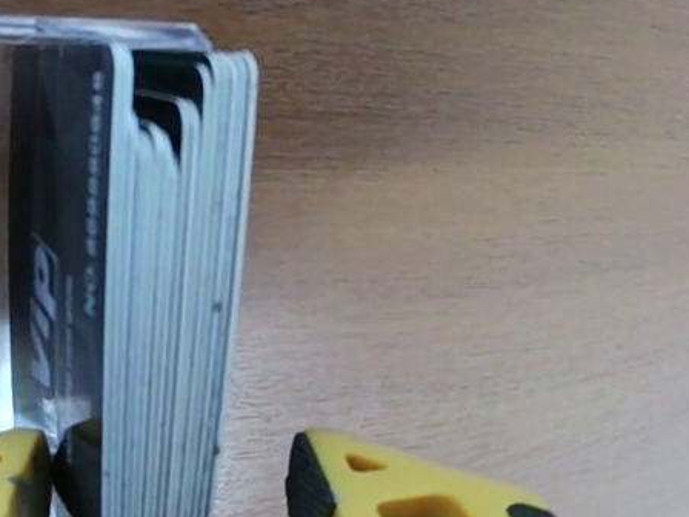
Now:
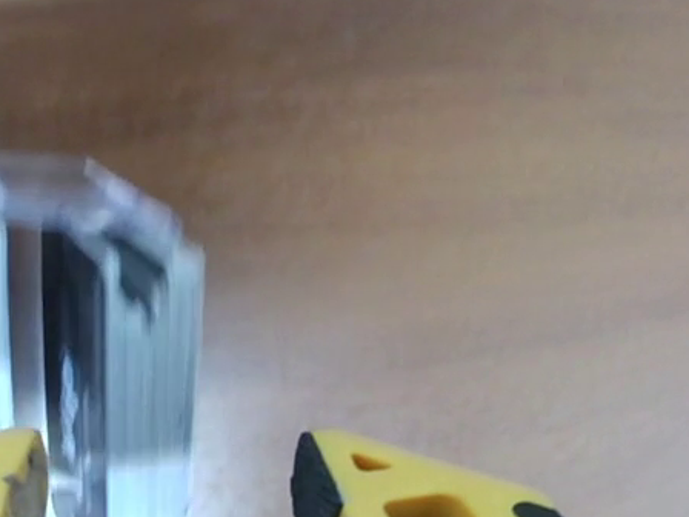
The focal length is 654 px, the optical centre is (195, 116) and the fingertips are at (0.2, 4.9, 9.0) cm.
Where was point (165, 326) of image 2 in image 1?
[198, 152]
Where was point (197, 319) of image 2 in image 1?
[242, 148]
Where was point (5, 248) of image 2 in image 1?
out of view
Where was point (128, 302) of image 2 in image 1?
[140, 122]
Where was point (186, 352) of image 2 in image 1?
[231, 188]
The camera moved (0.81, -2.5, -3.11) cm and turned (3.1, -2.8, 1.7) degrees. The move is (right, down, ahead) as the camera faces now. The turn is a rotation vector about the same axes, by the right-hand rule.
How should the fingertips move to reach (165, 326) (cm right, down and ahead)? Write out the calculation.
In image 1: (198, 152)
Lens distortion: small
With the camera's turn undone = (198, 152) rotated by (-3.1, 2.8, -1.7) degrees = (232, 187)
Parallax in y = 187 − 326 = -139 px
Pixels from centre = 187 − 116 = 71 px
Depth = (focal length × move down − pixels from centre × move ahead) / parallax = (654 × (-2.5) − 71 × (-3.11)) / (-139) = (-1635 − (-220.81)) / (-139) = -1414.19 / (-139) = 10.2 cm
Right of the camera = (x − centre x) × depth / focal length = (165 − 195) × 10.2 / 654 = -0.5 cm
Down from the camera = (y − centre y) × depth / focal length = (326 − 116) × 10.2 / 654 = 3.3 cm
From the fingertips = (right, down, depth) − fingertips = (-0.5, 3.3, 10.2) − (0.2, 4.9, 9.0) = (-0.7, -1.6, 1.2) cm
Is that point where the fingertips would close? no
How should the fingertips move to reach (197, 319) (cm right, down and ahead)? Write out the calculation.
In image 1: (242, 148)
Lens distortion: small
With the camera's turn undone = (242, 148) rotated by (-3.1, 2.8, -1.7) degrees = (276, 182)
Parallax in y = 182 − 319 = -137 px
Pixels from centre = 182 − 116 = 66 px
Depth = (focal length × move down − pixels from centre × move ahead) / parallax = (654 × (-2.5) − 66 × (-3.11)) / (-137) = (-1635 − (-205.26)) / (-137) = -1429.74 / (-137) = 10.4 cm
Right of the camera = (x − centre x) × depth / focal length = (197 − 195) × 10.4 / 654 = 0.0 cm
Down from the camera = (y − centre y) × depth / focal length = (319 − 116) × 10.4 / 654 = 3.2 cm
From the fingertips = (right, down, depth) − fingertips = (0.0, 3.2, 10.4) − (0.2, 4.9, 9.0) = (-0.2, -1.7, 1.4) cm
Is that point where the fingertips would close? no
